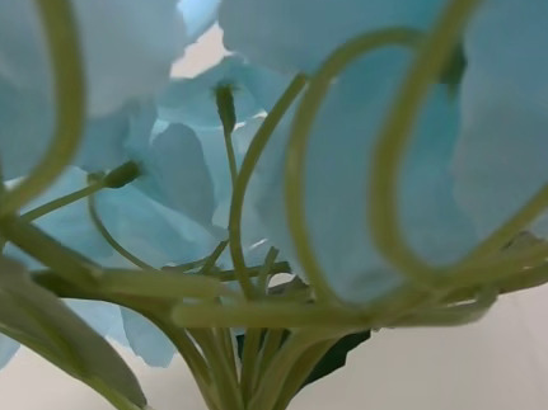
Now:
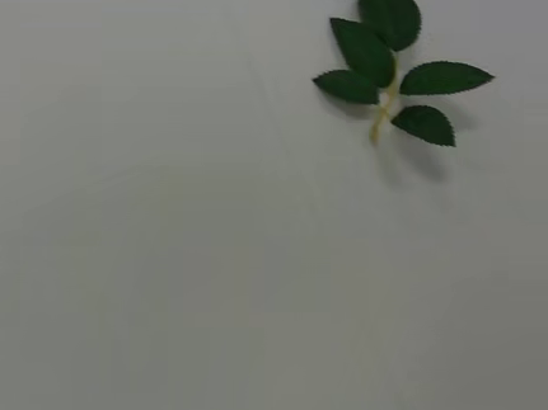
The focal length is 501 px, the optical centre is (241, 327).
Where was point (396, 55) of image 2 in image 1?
out of view
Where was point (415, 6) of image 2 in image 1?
out of view
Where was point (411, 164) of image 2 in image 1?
out of view
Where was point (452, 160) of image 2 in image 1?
out of view
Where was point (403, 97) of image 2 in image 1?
out of view
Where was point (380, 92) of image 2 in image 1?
out of view
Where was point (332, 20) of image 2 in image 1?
out of view
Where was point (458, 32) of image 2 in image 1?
out of view
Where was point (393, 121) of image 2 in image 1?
out of view
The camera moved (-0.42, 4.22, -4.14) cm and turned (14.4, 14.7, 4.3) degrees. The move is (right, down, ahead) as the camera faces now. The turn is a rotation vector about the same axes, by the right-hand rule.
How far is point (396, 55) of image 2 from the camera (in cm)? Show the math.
Same point in image 1: out of view, so can't triangulate
Estimated depth ~ 35.2 cm
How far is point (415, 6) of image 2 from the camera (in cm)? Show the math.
Same point in image 1: out of view, so can't triangulate
Estimated depth ~ 34.9 cm
